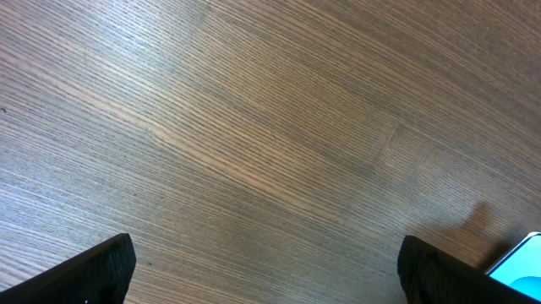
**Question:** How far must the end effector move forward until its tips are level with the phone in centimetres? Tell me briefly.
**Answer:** About 10.2 cm.

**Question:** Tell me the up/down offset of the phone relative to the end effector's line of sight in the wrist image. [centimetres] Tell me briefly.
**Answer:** 12.9 cm down in the tool frame.

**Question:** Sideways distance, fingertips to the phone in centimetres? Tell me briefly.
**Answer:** Approximately 22.0 cm right.

